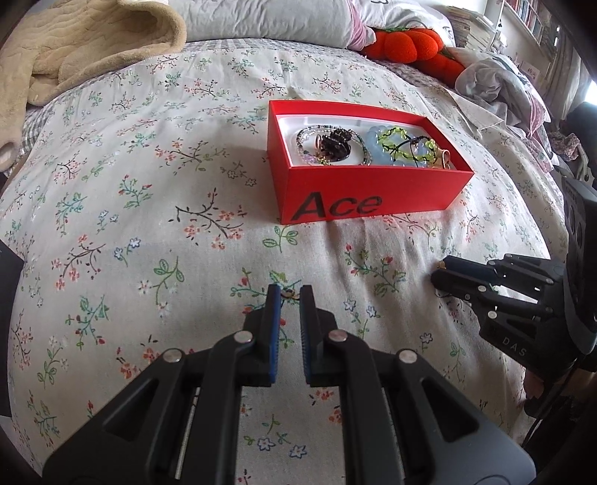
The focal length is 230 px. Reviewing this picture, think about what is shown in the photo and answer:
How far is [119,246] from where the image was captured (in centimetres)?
13.4

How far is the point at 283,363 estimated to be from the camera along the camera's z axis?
0.384ft

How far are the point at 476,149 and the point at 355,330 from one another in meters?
0.43

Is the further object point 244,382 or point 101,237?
point 101,237

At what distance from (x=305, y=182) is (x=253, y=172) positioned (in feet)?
0.25

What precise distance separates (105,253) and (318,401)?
17.3 centimetres

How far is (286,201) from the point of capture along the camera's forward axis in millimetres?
149

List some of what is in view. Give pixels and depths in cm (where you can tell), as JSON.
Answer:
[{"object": "floral bedspread", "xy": [149, 223], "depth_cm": 14.7}, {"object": "red box", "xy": [373, 194], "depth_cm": 15.8}, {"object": "tiny gold stud", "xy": [287, 293], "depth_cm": 14.3}, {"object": "beige blanket", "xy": [93, 49]}, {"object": "orange plush", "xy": [406, 44]}]

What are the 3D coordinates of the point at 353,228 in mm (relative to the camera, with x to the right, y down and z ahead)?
(51, -6, 175)

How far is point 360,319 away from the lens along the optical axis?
138 millimetres

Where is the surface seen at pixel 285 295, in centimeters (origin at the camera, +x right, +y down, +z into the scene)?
(-0.2, 3.8, 14.2)

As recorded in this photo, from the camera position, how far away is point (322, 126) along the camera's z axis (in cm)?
18.6

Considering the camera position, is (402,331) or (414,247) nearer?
(402,331)

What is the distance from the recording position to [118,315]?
0.11 m

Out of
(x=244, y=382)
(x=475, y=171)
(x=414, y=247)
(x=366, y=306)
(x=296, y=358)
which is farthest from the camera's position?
(x=475, y=171)

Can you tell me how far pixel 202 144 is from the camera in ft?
0.69

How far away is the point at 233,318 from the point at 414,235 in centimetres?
15.3

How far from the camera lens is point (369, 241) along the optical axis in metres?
0.17
